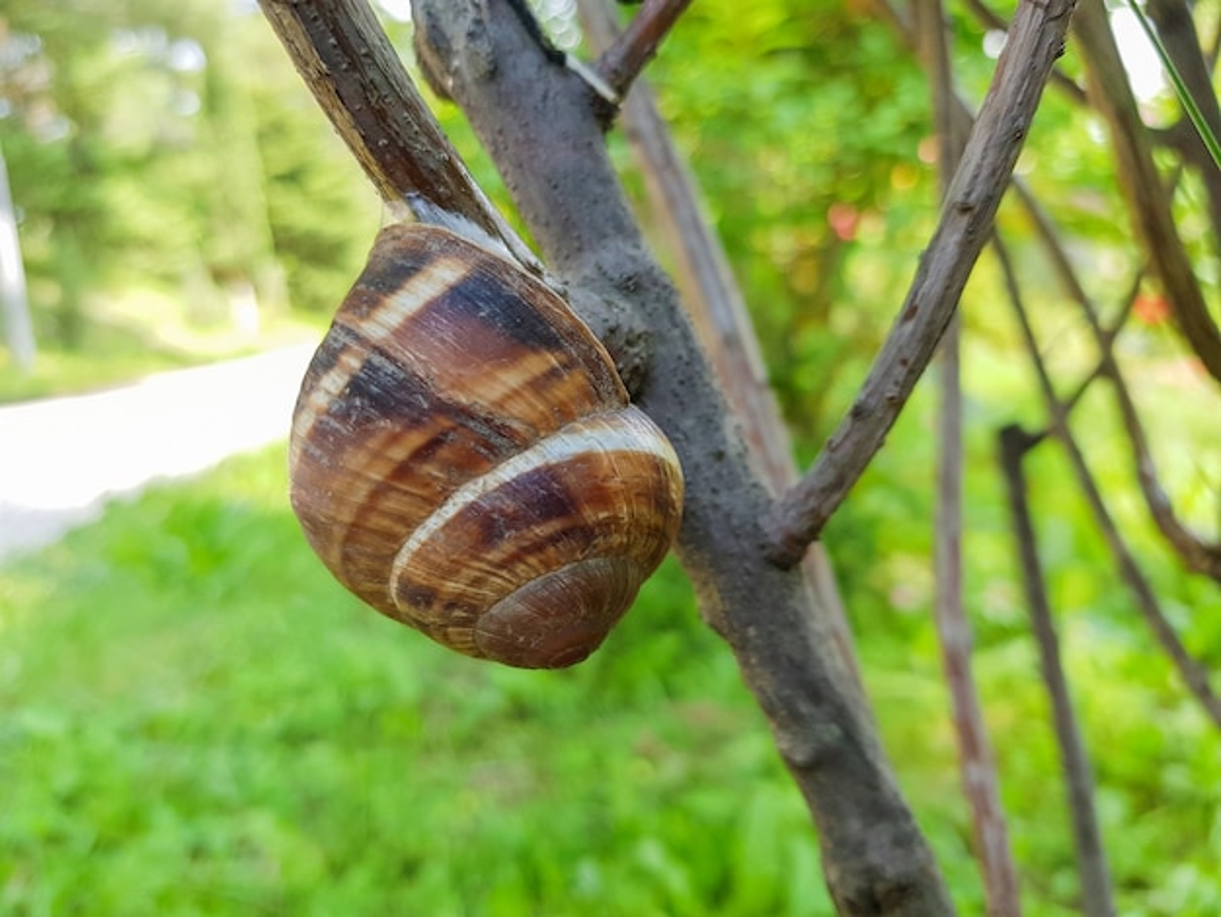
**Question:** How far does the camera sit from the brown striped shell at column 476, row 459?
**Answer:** 11.9 centimetres

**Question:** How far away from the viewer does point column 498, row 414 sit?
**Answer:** 11.8 centimetres

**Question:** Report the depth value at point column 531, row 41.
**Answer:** 13.3 centimetres

